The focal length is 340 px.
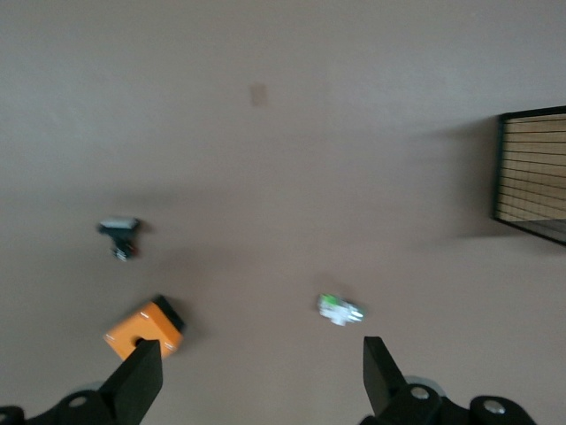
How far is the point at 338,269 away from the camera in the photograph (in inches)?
21.48

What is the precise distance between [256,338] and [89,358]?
0.29 metres

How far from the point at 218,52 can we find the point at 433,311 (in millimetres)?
519

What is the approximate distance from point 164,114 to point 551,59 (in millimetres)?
553

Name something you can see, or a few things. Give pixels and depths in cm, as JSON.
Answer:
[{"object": "orange block", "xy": [141, 329], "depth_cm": 49.6}, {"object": "green cap", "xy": [340, 311], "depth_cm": 52.6}, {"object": "white cap", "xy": [119, 232], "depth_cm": 49.7}]

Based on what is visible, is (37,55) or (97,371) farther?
(97,371)

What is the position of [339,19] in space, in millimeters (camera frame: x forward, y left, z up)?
(466, -73, 269)

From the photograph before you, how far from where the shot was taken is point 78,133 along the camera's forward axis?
19.55 inches

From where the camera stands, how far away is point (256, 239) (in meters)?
0.53

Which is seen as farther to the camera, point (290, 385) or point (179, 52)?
point (290, 385)

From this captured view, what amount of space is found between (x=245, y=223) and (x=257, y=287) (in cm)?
10.7

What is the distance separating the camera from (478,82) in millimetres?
485

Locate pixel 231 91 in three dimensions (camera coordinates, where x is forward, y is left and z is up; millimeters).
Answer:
(485, 77, 177)

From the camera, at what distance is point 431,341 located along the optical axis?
1.889 ft

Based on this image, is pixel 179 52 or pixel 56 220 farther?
pixel 56 220

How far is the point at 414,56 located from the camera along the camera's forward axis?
1.564 ft

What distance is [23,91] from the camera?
0.48 metres

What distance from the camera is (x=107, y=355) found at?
0.58 m
